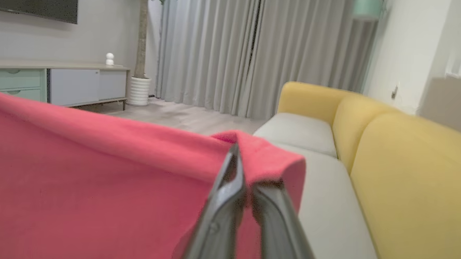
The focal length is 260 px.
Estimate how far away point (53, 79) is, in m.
2.024
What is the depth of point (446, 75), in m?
1.340
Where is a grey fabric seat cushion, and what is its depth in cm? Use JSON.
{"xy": [297, 137], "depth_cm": 172.0}
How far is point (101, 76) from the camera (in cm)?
249.4
